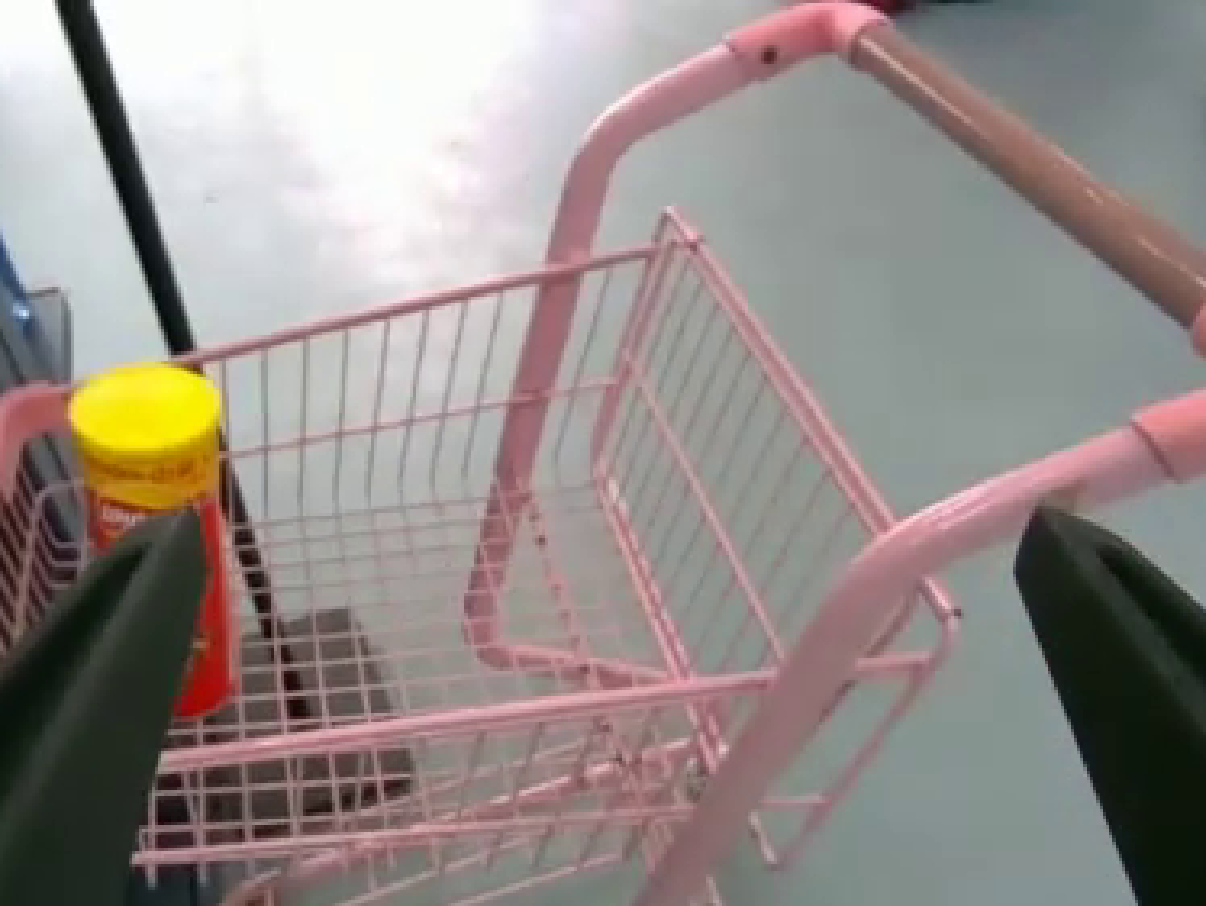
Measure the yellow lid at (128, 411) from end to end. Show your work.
Real size: about 6.9 cm
Edge pixels: (69, 411), (220, 411)
Size in the image = 220 - 69 = 151 px
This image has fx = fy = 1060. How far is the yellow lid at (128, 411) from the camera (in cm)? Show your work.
Distance from the camera = focal length * real size / size in the image = 1060 * 6.9 / 151 = 48.4 cm
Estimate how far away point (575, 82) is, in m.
2.671
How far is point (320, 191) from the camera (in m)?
2.327
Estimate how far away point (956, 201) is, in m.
2.300
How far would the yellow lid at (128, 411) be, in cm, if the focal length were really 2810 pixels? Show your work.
Distance from the camera = focal length * real size / size in the image = 2810 * 6.9 / 151 = 128.4 cm
